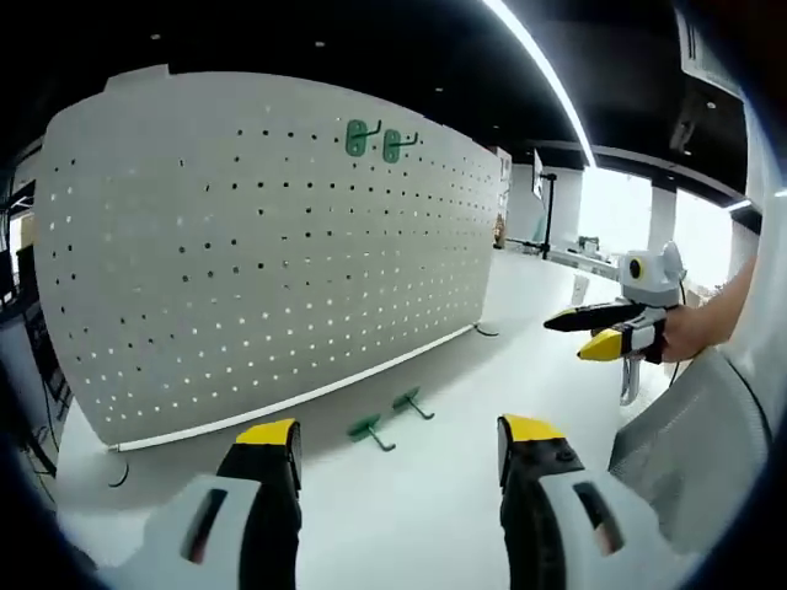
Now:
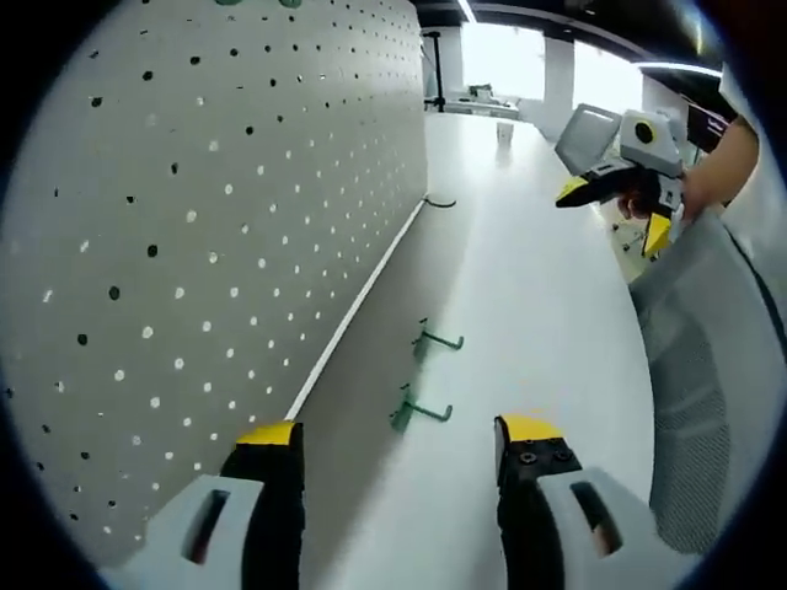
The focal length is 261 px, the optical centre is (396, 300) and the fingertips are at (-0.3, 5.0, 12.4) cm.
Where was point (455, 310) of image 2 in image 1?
[442, 397]
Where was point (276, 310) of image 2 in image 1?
[303, 336]
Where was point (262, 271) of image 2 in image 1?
[305, 310]
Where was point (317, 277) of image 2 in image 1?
[341, 336]
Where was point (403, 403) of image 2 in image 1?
[365, 427]
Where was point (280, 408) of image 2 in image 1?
[273, 394]
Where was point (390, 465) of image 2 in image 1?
[331, 458]
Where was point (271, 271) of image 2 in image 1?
[310, 313]
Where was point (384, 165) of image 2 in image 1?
[437, 284]
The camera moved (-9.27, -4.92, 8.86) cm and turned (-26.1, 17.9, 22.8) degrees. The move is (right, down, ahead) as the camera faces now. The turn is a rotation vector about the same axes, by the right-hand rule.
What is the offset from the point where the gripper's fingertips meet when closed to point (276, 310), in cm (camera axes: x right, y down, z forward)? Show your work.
In image 1: (303, 336)
Lens distortion: too large to triangulate
Estimated depth ≈ 16.4 cm
Right of the camera ≈ -8.2 cm
Down from the camera ≈ 0.7 cm
Offset = (right, down, depth) − fingertips = (-8.2, 0.7, 16.4) − (-0.3, 5.0, 12.4) = (-7.9, -4.3, 4.0) cm
If I closed now, would that point be between the fingertips? no
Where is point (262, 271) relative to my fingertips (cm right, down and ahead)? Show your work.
In image 1: (305, 310)
Lens distortion: too large to triangulate
Estimated depth ≈ 14.5 cm
Right of the camera ≈ -8.3 cm
Down from the camera ≈ -1.8 cm
Offset = (right, down, depth) − fingertips = (-8.3, -1.8, 14.5) − (-0.3, 5.0, 12.4) = (-8.0, -6.8, 2.1) cm
If I closed now, would that point be between the fingertips? no
